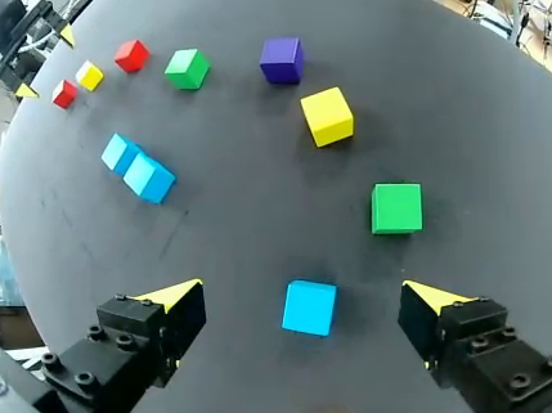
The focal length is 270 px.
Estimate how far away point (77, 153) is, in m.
0.271
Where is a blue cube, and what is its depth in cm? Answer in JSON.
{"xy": [309, 301], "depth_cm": 16.1}
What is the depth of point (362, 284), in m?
0.186
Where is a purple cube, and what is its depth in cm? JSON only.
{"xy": [281, 61], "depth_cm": 20.8}
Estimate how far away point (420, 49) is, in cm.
22.5
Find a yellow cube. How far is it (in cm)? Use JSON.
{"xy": [330, 119], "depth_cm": 18.9}
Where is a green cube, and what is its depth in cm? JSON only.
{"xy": [395, 202], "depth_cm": 16.8}
